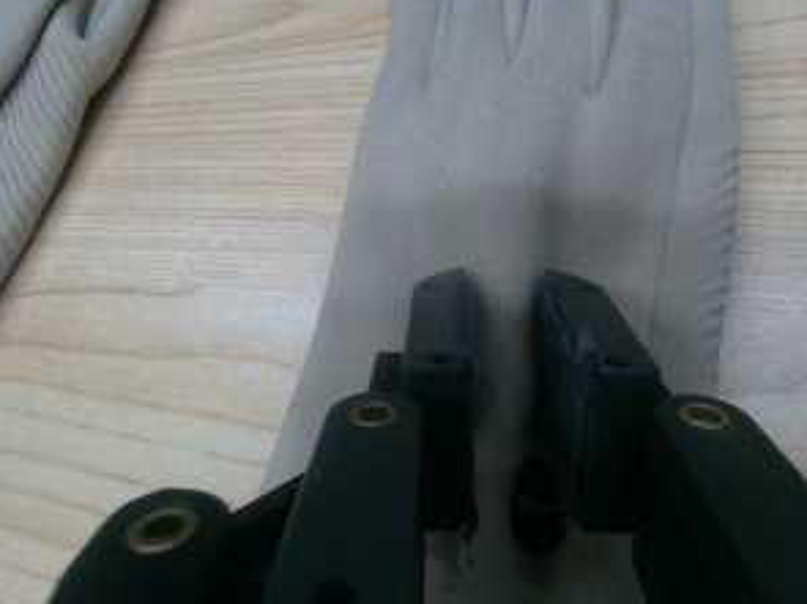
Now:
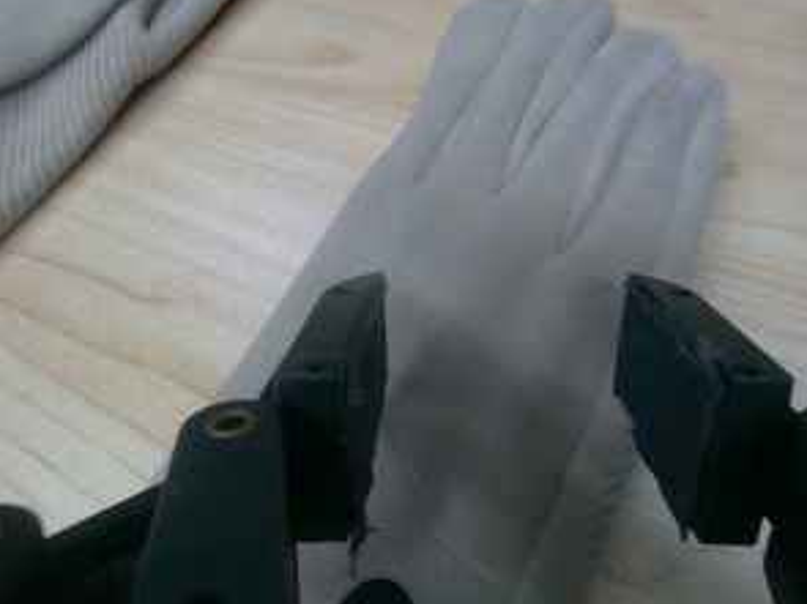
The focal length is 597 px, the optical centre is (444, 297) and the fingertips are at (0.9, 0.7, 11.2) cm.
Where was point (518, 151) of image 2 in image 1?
[513, 18]
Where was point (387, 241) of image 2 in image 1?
[420, 149]
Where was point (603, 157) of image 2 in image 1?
out of view
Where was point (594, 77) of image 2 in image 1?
out of view
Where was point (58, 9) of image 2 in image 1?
out of view
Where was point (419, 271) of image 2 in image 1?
[464, 160]
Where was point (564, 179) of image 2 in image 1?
[572, 24]
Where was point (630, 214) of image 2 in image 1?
[653, 32]
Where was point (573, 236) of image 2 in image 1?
[601, 72]
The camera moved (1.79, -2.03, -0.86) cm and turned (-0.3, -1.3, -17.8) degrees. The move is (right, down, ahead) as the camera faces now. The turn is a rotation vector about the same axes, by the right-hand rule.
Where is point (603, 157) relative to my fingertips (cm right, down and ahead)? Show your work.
Match in image 1: out of view, so can't triangulate
Estimated depth ~ 14.7 cm
Right of the camera = (x - centre x) * depth / focal length = (603 - 444) * 14.7 / 597 = 3.9 cm
Down from the camera = (y - centre y) * depth / focal length = (157 - 297) * 14.7 / 597 = -3.4 cm
From the fingertips = (right, down, depth) - fingertips = (3.9, -3.4, 14.7) - (0.9, 0.7, 11.2) = (3.0, -4.1, 3.5) cm
Would the fingertips close on that exact spot? no
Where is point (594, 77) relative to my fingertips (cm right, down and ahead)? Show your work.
Match in image 1: out of view, so can't triangulate
Estimated depth ~ 16.8 cm
Right of the camera = (x - centre x) * depth / focal length = (594 - 444) * 16.8 / 597 = 4.2 cm
Down from the camera = (y - centre y) * depth / focal length = (77 - 297) * 16.8 / 597 = -6.2 cm
From the fingertips = (right, down, depth) - fingertips = (4.2, -6.2, 16.8) - (0.9, 0.7, 11.2) = (3.3, -6.9, 5.6) cm
Would the fingertips close on that exact spot? no
